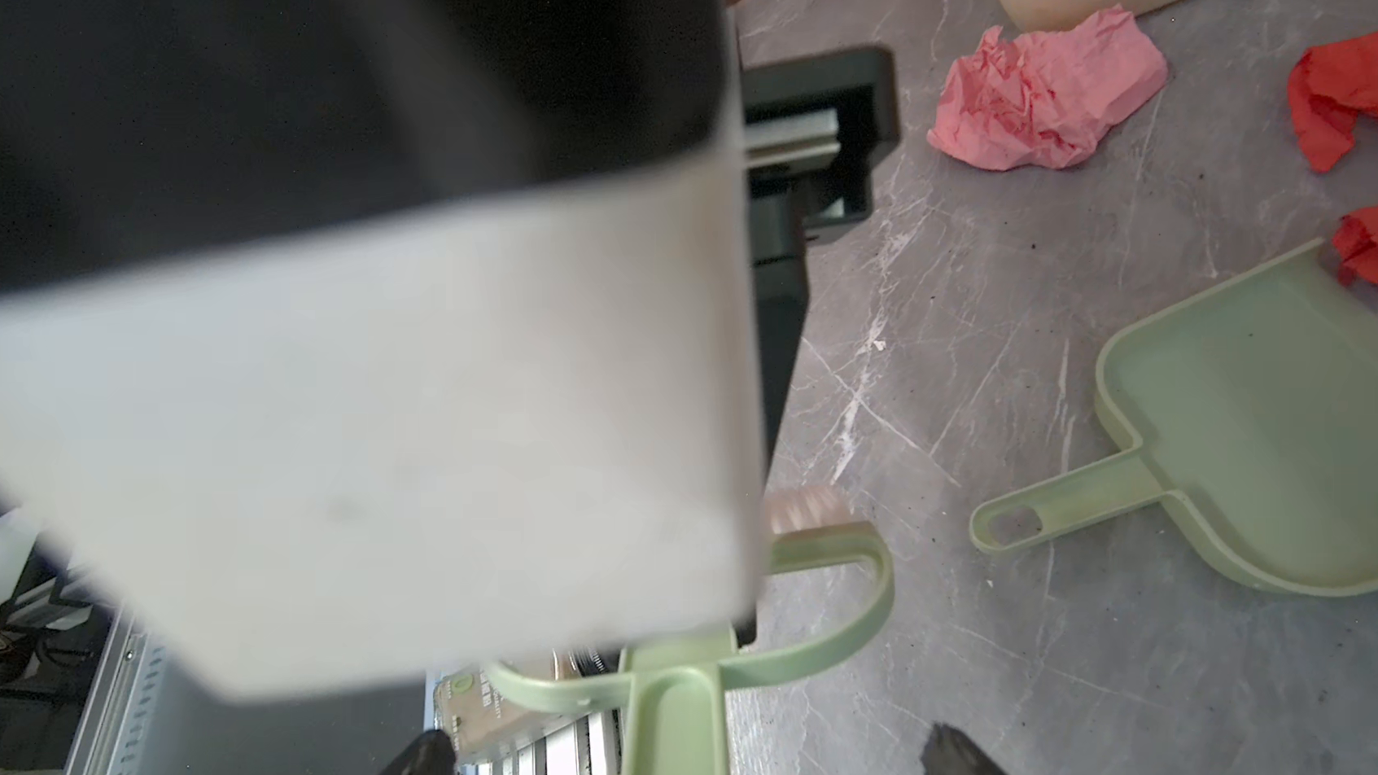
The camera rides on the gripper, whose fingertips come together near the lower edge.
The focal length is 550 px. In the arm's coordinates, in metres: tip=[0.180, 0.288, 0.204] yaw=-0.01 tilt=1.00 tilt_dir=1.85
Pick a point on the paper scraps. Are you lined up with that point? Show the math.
Paper scraps: at (1040, 97)
Where the gripper would land, going straight down: (693, 755)
Gap right in the picture ≈ 0.152 m
Gap up in the picture ≈ 0.307 m
Picture right, in the arm's axes = (cos(yaw), sin(yaw)) = (cos(-0.01), sin(-0.01)) = (1.000, -0.010)
Picture up, in the arm's axes = (-sin(yaw), cos(yaw)) = (0.010, 1.000)
Move = gap right * picture right + gap up * picture up = 0.152 * (1.000, -0.010) + 0.307 * (0.010, 1.000) = (0.155, 0.305) m
Goal = tip + move = (0.180, 0.288) + (0.155, 0.305) = (0.335, 0.593) m
Length of the move = sqrt(0.155^2 + 0.305^2) = 0.342 m
Lined up (within 0.02 m)? 0.342 >= 0.02, so no
